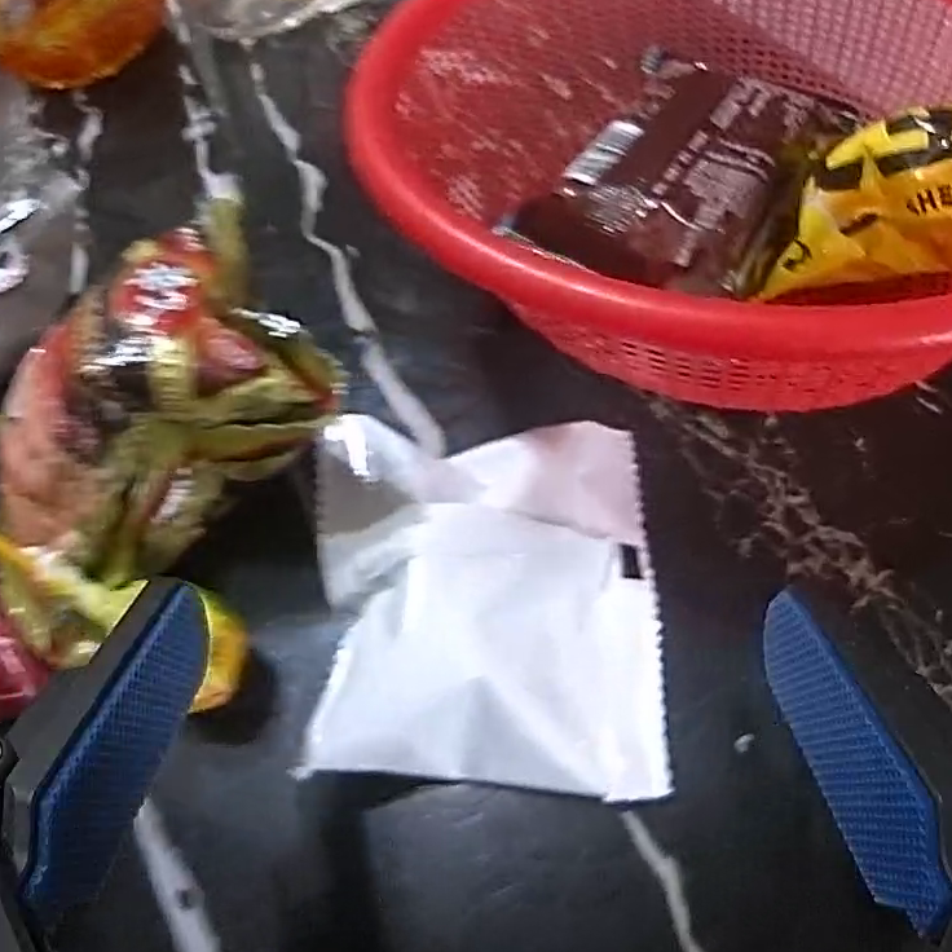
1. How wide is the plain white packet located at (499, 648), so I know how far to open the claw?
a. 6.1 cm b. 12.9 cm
a. 6.1 cm
